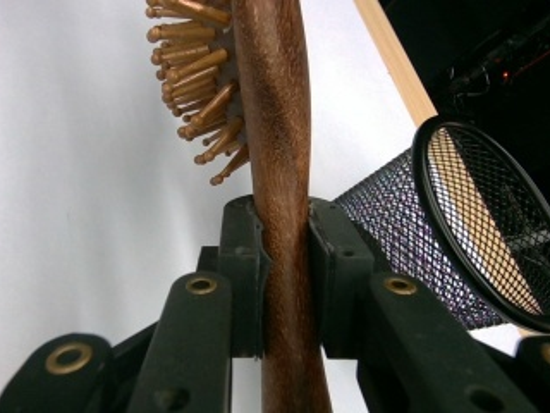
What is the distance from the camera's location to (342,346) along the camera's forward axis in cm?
7.8

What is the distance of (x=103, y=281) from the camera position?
0.152 metres

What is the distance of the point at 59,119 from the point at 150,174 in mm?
50

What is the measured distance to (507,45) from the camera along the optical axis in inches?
62.43

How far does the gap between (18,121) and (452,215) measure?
0.689 feet

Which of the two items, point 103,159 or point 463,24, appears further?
point 463,24

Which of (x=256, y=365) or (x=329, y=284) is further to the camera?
(x=256, y=365)

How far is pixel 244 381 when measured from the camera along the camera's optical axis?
16.7 centimetres

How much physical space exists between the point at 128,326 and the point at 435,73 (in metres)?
1.652

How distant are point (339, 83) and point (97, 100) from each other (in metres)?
0.203

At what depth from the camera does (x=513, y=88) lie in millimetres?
1661

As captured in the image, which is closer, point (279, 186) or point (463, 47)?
point (279, 186)

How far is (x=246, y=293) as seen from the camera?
0.239 ft

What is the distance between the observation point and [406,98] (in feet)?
1.368

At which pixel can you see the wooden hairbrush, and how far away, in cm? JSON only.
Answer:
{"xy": [275, 129], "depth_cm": 8.9}

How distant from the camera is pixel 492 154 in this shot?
0.583ft

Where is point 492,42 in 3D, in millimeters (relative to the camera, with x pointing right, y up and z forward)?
(826, 627, 1477)

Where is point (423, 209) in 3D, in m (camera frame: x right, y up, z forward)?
(0.050, -0.001, 0.129)
